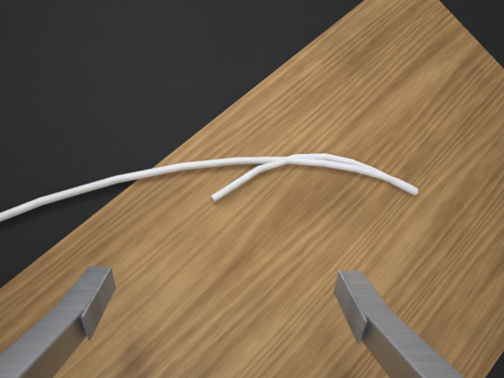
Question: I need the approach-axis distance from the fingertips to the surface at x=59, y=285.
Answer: 21 millimeters

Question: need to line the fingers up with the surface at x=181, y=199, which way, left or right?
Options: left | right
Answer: left

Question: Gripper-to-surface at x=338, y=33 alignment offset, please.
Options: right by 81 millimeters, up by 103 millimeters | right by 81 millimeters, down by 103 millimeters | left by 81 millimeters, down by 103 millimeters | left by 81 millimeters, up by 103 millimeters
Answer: right by 81 millimeters, up by 103 millimeters

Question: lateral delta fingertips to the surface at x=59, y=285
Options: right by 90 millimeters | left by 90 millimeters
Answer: left by 90 millimeters

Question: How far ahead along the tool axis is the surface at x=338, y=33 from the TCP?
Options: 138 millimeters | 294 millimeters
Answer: 138 millimeters

